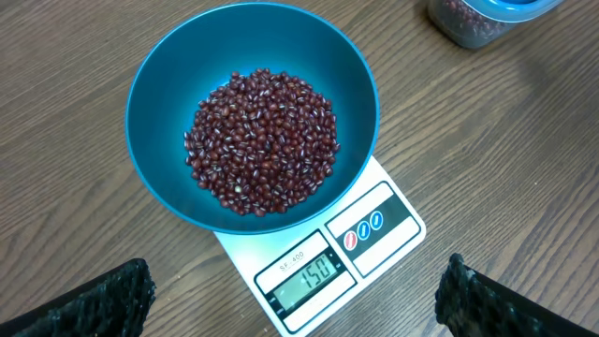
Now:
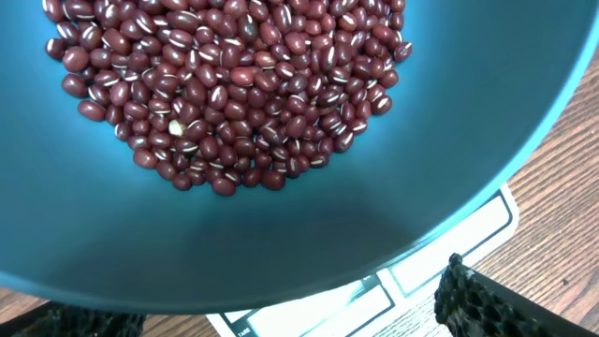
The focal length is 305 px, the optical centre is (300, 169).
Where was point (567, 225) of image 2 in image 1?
[465, 233]
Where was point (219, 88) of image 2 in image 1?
[256, 170]
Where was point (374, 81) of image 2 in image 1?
[325, 162]
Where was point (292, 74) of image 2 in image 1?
[287, 162]
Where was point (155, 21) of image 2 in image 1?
[229, 146]
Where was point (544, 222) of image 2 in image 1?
[449, 233]
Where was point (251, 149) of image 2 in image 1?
[270, 196]
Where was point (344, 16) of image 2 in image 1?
[307, 136]
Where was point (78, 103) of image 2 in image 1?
[196, 182]
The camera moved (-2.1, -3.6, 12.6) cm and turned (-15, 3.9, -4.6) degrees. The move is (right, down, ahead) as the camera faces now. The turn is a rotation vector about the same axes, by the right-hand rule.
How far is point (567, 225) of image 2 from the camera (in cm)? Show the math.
In image 1: (465, 233)
Lens distortion: small
With the camera's turn undone = (465, 233) rotated by (15, -3.9, 4.6) degrees = (433, 163)
Disparity in x = 433 - 567 = -134 px
Pixels from centre = 433 - 300 = 133 px
Depth = (focal length * move right - pixels from centre * move ahead) / disparity = (305 * (-2.1) - 133 * 12.6) / (-134) = (-640.5 - 1675.8) / (-134) = -2316.3 / (-134) = 17.3 cm
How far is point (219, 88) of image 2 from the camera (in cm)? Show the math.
In image 1: (256, 170)
Lens distortion: small
With the camera's turn undone = (256, 170) rotated by (15, -3.9, 4.6) degrees = (236, 83)
Disparity in x = 236 - 219 = 17 px
Pixels from centre = 236 - 300 = -64 px
Depth = (focal length * move right - pixels from centre * move ahead) / disparity = (305 * (-2.1) - (-64) * 12.6) / 17 = (-640.5 - (-806.4)) / 17 = 165.9 / 17 = 9.8 cm
